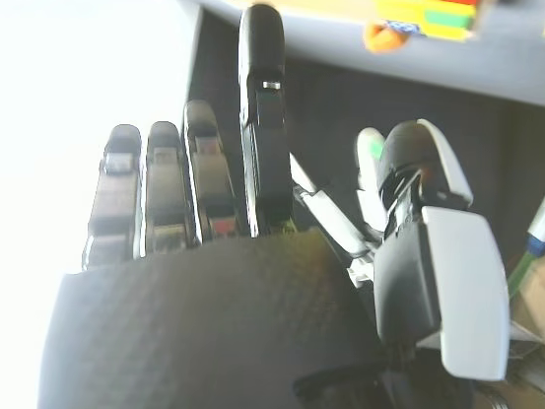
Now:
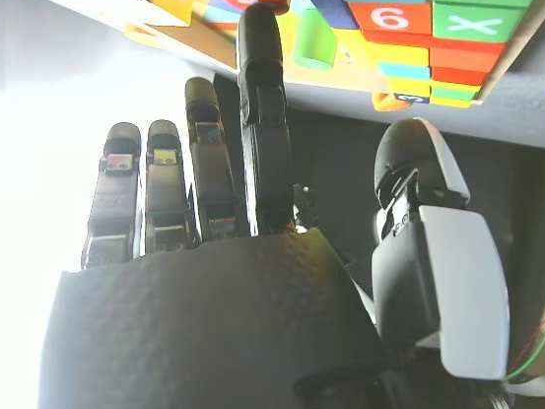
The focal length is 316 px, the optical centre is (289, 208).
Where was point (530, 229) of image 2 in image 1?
[515, 187]
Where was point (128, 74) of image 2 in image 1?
[114, 4]
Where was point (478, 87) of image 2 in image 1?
[473, 9]
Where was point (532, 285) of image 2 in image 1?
[512, 242]
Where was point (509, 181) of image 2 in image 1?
[498, 139]
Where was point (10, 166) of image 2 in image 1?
out of view
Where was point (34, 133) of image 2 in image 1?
[17, 63]
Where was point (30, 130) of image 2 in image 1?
[13, 60]
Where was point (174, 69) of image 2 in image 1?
[163, 2]
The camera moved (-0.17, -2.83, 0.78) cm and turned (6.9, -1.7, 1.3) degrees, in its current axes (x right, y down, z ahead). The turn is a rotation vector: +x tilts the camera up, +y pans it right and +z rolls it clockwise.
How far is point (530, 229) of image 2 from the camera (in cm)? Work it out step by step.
Match in image 1: (515, 187)
Lens distortion: too large to triangulate
Depth ≈ 84.2 cm
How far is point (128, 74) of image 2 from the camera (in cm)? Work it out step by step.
Match in image 1: (114, 4)
Lens distortion: too large to triangulate
Depth ≈ 41.2 cm
